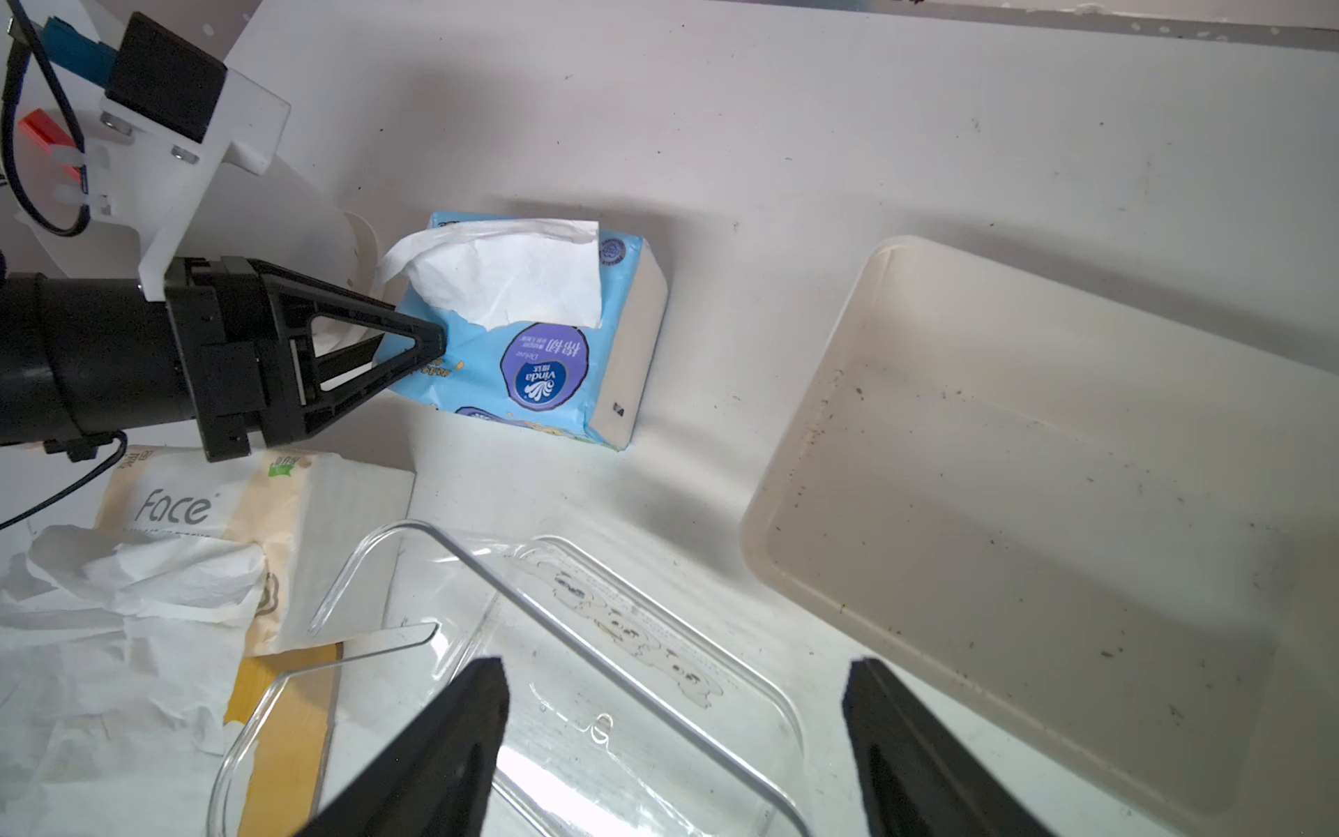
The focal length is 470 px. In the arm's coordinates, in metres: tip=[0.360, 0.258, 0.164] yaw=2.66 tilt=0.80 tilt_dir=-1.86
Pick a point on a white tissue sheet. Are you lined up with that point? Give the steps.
White tissue sheet: at (508, 276)
Where the gripper would land if lowered straight down: (730, 620)
Offset right in the image ≈ -0.099 m
Offset up in the image ≈ 0.149 m
Image right, in the arm's axes = (cos(yaw), sin(yaw)) = (cos(2.66), sin(2.66)) = (-0.886, 0.463)
Image up, in the arm's axes = (-sin(yaw), cos(yaw)) = (-0.463, -0.886)
Move = offset right * image right + offset up * image up = -0.099 * (-0.886, 0.463) + 0.149 * (-0.463, -0.886) = (0.019, -0.178) m
New position = tip + move = (0.360, 0.258) + (0.019, -0.178) = (0.379, 0.080) m
Length of the move = sqrt(0.019^2 + (-0.178)^2) = 0.179 m
Lined up (within 0.02 m)? 0.179 >= 0.02, so no
